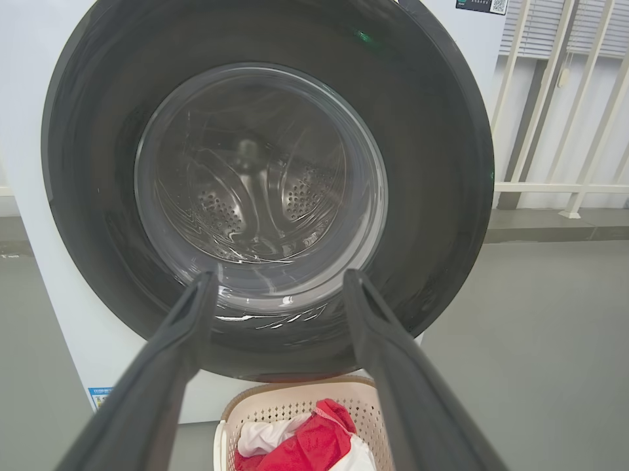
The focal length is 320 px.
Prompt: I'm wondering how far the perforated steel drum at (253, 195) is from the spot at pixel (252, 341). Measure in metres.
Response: As the crow flies, the spot at pixel (252, 341) to the perforated steel drum at (253, 195) is 0.209 m.

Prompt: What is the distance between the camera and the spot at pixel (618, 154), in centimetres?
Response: In camera coordinates, the spot at pixel (618, 154) has a depth of 156.3 cm.

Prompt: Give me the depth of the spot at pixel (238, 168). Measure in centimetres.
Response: The z-distance from the camera to the spot at pixel (238, 168) is 41.1 cm.

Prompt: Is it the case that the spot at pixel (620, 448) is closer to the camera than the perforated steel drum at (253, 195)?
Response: no

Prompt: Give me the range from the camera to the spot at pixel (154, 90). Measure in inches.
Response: Seen from the camera, the spot at pixel (154, 90) lies at a depth of 12.4 in.

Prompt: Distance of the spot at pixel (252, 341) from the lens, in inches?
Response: The camera sees the spot at pixel (252, 341) at a depth of 18.2 in.

